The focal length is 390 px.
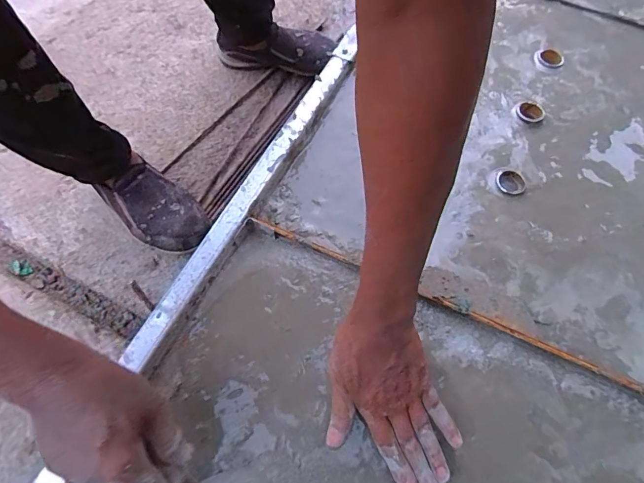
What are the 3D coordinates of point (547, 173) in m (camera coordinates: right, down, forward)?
(0.333, -0.101, 0.559)

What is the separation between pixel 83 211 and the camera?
721 mm

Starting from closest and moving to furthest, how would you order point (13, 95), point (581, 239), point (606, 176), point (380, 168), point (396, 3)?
point (396, 3) < point (380, 168) < point (13, 95) < point (581, 239) < point (606, 176)

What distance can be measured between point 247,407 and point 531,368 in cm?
32.3

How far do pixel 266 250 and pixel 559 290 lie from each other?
377 mm

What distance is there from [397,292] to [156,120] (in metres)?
0.667

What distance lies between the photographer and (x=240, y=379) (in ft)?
1.422

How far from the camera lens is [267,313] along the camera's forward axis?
1.538 feet

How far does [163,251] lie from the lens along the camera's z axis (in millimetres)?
676

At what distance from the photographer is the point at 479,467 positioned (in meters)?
0.398

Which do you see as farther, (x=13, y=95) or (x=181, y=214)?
(x=181, y=214)

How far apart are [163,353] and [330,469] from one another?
0.219m

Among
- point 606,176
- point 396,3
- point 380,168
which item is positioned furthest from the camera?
point 606,176

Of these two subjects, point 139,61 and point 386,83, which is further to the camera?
point 139,61

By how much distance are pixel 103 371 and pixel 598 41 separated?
0.884 metres

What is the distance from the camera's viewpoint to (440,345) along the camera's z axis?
17.90 inches

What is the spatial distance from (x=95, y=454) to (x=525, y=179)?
22.79 inches

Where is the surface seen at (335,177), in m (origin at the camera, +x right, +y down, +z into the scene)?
(0.020, -0.093, 0.562)

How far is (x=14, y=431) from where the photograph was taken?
55.8cm

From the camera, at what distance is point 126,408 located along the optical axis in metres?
0.308

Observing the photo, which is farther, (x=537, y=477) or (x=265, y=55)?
(x=265, y=55)

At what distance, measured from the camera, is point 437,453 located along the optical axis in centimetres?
38.6

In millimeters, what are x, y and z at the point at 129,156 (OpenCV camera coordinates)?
(-305, -135, 640)
